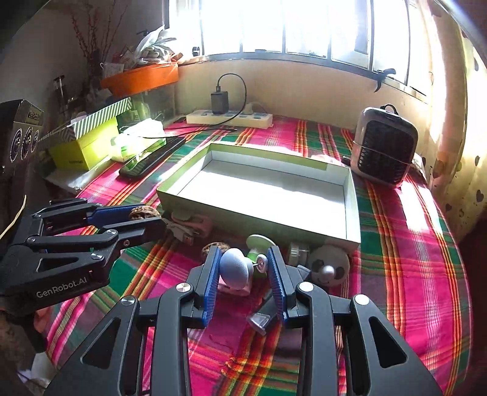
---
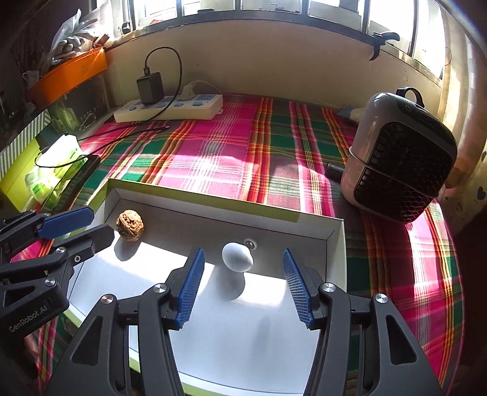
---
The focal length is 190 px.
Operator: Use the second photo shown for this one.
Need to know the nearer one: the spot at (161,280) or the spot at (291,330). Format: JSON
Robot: {"value": "spot at (291,330)"}
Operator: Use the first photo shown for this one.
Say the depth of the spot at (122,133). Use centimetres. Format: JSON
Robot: {"value_cm": 35.6}
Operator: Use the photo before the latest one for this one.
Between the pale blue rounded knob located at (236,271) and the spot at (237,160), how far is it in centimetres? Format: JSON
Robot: {"value_cm": 24.6}
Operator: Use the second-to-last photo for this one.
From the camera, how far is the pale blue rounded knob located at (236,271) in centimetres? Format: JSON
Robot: {"value_cm": 10.1}
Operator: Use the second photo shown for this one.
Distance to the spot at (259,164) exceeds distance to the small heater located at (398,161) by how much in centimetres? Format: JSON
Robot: {"value_cm": 11.1}
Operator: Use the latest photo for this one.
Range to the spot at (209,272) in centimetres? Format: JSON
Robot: {"value_cm": 14.7}
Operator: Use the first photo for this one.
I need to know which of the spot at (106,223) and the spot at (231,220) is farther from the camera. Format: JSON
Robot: {"value": "spot at (231,220)"}
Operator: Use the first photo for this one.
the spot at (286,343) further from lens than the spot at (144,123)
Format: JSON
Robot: {"value": false}
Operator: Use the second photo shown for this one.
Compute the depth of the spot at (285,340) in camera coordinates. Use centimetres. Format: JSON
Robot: {"value_cm": 11.2}
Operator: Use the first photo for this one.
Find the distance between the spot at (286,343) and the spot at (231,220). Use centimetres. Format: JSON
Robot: {"value_cm": 13.5}
